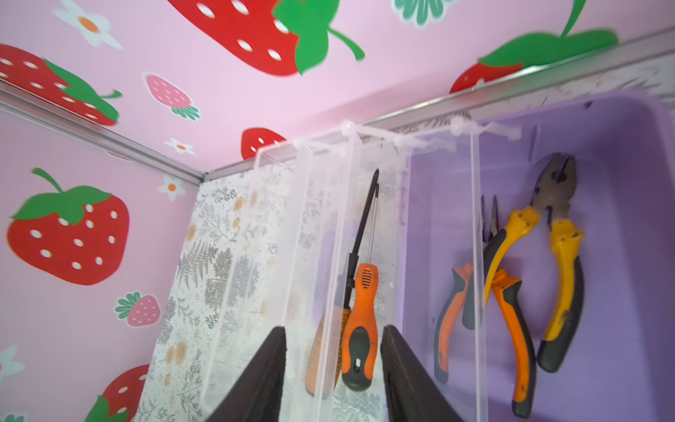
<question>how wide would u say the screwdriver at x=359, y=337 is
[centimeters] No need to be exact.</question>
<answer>Approx. 2 centimeters</answer>
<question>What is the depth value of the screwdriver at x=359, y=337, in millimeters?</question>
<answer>Approx. 174 millimeters</answer>
